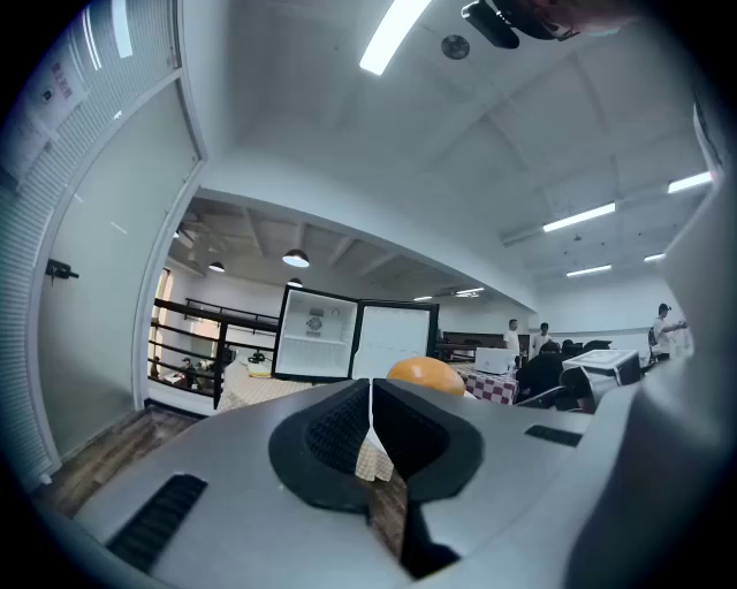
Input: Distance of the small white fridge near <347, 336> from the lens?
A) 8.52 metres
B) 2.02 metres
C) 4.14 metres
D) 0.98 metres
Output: D
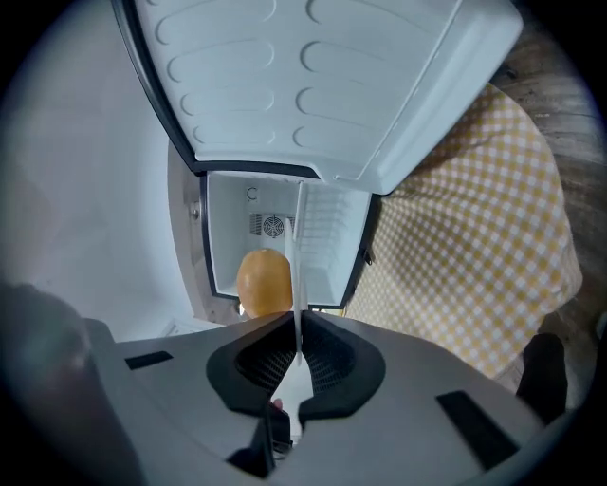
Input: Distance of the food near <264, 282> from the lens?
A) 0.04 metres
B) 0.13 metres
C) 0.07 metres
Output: B
